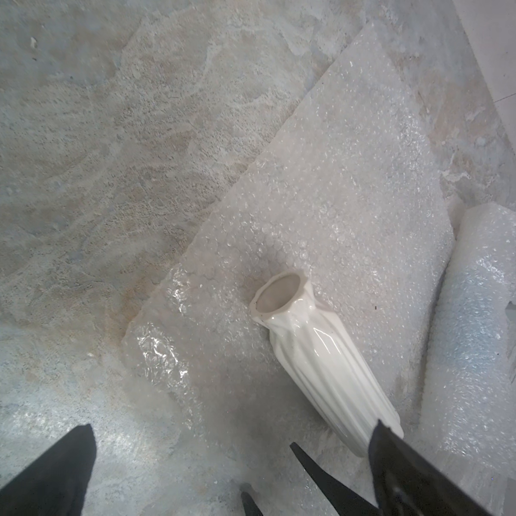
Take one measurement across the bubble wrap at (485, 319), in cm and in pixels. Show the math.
Physical size ≈ 30.2 cm
Edges: (468, 460), (500, 206)
Apparent size = sqrt((500 - 468)^2 + (460 - 206)^2) = 256 px
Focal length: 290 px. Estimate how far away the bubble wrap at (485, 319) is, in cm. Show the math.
Depth = focal length * physical size / apparent size = 290 * 30.2 / 256 = 34.2 cm
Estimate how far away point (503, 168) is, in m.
0.467
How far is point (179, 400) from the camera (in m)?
0.201
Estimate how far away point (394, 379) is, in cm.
33.1
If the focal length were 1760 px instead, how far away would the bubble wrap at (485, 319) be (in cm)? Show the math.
Depth = focal length * physical size / apparent size = 1760 * 30.2 / 256 = 207.6 cm
